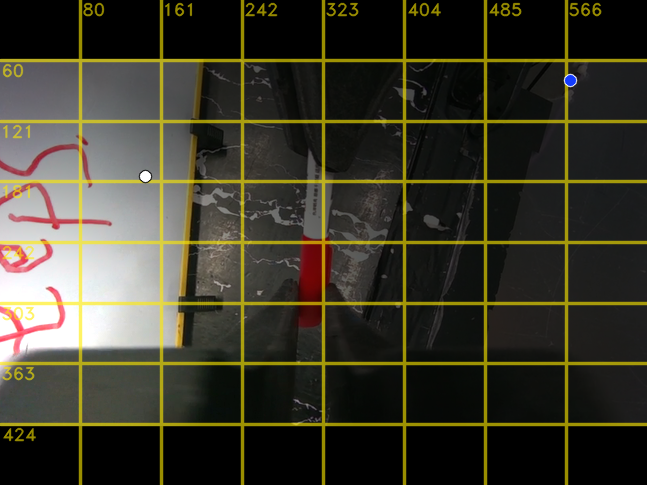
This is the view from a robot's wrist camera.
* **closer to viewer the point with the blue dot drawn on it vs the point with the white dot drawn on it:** The point with the white dot drawn on it
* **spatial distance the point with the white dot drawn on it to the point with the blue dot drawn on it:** 18.0 inches
